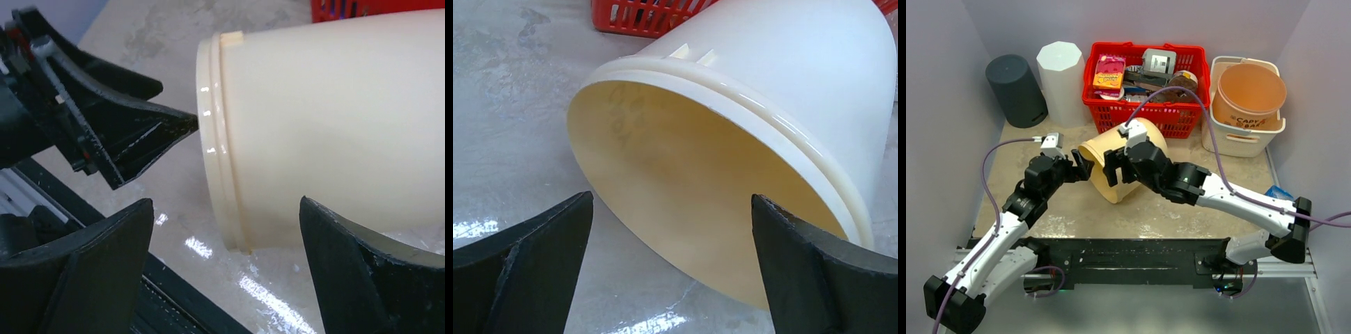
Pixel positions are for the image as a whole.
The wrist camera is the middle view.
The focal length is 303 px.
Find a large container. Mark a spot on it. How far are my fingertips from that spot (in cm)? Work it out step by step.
Where the fingertips would meet: pixel (670, 200), depth ≈ 14.8 cm
Large container: pixel (791, 63), depth ≈ 16.5 cm
Forward = object depth − fingertip depth = 16.5 − 14.8 = 1.7 cm
Right of the fingertips ≈ 6.5 cm
Down from the fingertips ≈ -7.2 cm
Total distance = √(forward² + right² + down²) = √(1.7² + 6.5² + (-7.2)²) = 9.8 cm
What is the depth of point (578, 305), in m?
0.280
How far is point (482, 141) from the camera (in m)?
0.292
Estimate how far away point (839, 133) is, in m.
0.159
